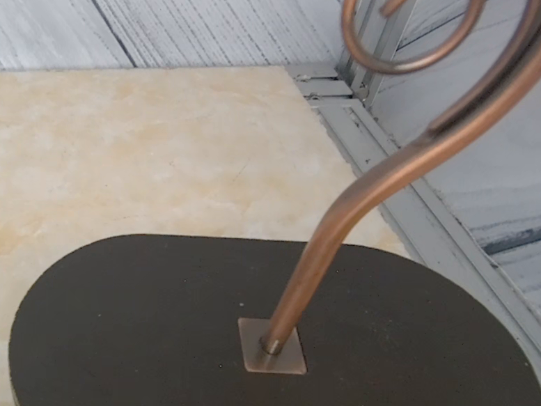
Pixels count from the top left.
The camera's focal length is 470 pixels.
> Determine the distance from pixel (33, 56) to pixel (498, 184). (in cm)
Around 33.5 centimetres.
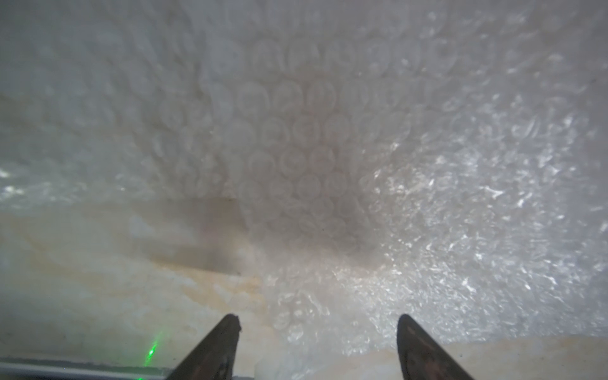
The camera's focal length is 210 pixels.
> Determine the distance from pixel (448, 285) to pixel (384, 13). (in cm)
Around 12.7 centimetres.
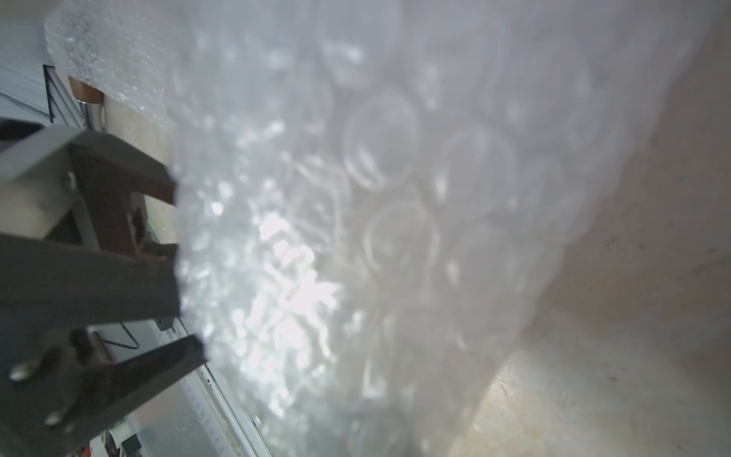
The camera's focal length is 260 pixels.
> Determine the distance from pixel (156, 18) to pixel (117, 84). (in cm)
Around 9.2 centimetres.
